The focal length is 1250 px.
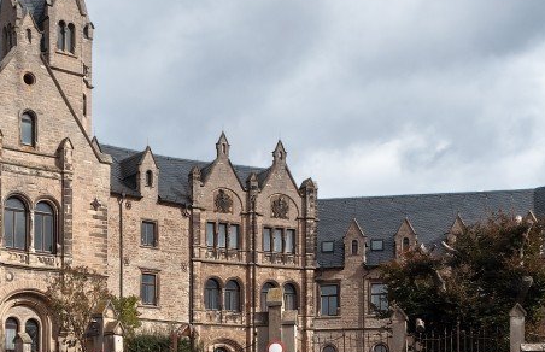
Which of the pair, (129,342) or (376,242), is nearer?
(129,342)

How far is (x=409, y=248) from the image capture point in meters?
44.1

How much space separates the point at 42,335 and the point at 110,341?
18.4 m

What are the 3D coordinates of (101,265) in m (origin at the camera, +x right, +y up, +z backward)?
(-6.23, -3.28, -45.29)

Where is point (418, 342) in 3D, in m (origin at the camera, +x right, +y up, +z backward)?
(4.74, -5.41, -40.71)

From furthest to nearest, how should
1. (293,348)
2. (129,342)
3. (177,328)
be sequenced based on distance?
(177,328)
(129,342)
(293,348)

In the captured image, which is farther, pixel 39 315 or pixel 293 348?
pixel 39 315

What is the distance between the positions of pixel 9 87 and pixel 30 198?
4.03 metres

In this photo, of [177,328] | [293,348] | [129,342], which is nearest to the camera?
[293,348]

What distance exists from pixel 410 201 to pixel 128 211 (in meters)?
17.7

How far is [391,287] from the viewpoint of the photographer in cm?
4246

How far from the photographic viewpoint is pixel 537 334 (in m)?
41.6

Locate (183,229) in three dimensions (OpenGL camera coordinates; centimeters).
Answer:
(-401, -243, -5625)

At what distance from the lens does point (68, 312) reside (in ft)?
140

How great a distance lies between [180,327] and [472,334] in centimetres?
2196

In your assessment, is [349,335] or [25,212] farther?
[349,335]

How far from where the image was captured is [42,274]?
142 ft

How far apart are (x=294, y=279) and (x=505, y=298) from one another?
20.2 m

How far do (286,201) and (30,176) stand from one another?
18.8 metres

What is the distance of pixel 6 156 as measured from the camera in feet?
142

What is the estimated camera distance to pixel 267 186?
59.7 metres

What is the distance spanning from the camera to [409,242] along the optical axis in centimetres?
5985

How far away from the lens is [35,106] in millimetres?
44526
